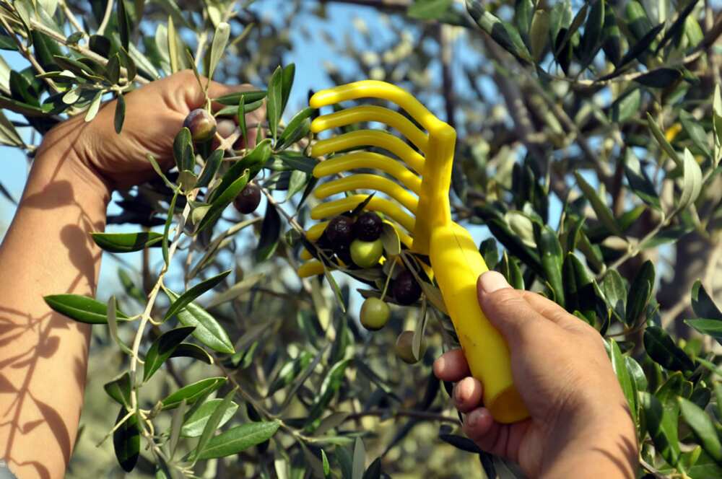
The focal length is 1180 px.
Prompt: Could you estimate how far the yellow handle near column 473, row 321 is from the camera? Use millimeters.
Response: ~656 mm.

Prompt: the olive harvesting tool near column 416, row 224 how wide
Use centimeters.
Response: ~10 cm.

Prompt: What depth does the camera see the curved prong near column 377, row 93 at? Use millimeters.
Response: ~710 mm.

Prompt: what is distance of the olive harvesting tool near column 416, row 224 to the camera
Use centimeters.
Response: ~72 cm.

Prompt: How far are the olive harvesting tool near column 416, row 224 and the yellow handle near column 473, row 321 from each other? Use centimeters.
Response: ~9 cm.

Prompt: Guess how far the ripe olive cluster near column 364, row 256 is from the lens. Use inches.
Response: ~28 in.

